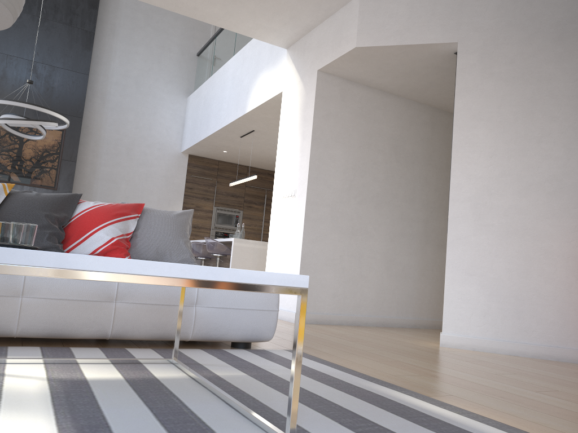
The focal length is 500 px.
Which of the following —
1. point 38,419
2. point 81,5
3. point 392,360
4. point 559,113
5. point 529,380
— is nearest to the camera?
point 38,419

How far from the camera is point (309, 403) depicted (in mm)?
1716

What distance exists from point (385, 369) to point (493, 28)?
119 inches

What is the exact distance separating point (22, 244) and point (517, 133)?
3.63m

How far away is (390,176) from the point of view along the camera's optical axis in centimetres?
538

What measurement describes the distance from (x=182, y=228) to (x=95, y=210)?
0.57 m

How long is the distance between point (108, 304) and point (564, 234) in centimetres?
324

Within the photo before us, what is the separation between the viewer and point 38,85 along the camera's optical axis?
7.87 m

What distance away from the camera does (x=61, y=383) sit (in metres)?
1.68

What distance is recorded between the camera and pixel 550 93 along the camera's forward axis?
3920mm

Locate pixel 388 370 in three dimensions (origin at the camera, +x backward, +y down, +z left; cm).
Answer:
(-259, 80, -51)

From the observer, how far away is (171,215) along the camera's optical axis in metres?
3.42

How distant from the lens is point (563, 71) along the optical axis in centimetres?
392

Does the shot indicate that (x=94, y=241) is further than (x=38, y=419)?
Yes

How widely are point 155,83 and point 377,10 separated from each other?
224 inches

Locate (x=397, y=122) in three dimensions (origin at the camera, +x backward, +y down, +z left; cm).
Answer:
(-547, -103, -119)

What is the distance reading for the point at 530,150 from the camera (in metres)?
3.90

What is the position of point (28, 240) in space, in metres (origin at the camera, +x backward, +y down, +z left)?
(-1.60, 0.08, 0.83)

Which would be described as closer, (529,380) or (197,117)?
(529,380)

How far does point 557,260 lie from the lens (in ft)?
12.3

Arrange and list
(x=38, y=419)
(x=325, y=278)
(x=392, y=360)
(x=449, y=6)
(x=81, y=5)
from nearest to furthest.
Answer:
(x=38, y=419) → (x=392, y=360) → (x=449, y=6) → (x=325, y=278) → (x=81, y=5)

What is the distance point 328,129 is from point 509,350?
2603 millimetres

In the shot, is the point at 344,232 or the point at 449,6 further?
the point at 344,232
